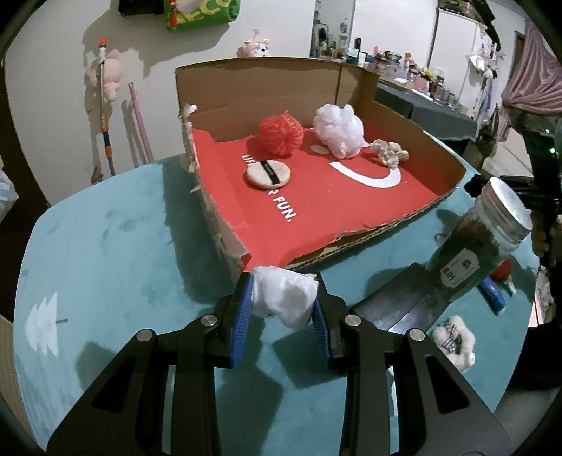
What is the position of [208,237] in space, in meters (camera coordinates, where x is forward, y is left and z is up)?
(0.204, 0.069, -0.013)

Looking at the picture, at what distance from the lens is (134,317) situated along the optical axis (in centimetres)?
14.0

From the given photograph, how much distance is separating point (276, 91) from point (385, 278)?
12.00 inches

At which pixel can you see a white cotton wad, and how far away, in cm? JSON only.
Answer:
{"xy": [282, 296], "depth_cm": 10.0}

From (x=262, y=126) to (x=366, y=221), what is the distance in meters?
0.192

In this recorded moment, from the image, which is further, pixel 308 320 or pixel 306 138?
pixel 306 138

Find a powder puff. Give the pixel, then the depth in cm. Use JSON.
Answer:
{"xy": [267, 172], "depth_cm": 25.4}

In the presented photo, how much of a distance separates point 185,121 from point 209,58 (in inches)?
34.48

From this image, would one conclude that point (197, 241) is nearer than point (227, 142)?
Yes

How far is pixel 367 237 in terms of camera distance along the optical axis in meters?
0.182

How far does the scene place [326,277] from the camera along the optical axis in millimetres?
183

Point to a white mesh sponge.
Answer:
[339, 129]

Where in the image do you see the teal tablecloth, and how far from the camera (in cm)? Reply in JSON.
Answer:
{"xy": [105, 245], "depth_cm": 18.2}

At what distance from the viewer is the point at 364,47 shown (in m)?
0.978

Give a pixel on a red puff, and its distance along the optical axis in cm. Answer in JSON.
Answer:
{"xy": [281, 135], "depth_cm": 26.5}

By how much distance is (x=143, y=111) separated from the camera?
79.6cm

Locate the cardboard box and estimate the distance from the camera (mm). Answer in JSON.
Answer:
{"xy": [266, 81], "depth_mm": 278}

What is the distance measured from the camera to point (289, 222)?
217 mm

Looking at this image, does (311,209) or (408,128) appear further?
(408,128)

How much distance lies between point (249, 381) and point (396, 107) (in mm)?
998

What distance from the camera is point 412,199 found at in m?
0.265

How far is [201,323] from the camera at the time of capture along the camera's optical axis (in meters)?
0.074

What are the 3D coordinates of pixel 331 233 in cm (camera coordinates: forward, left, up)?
(21.0, -5.1, -0.9)
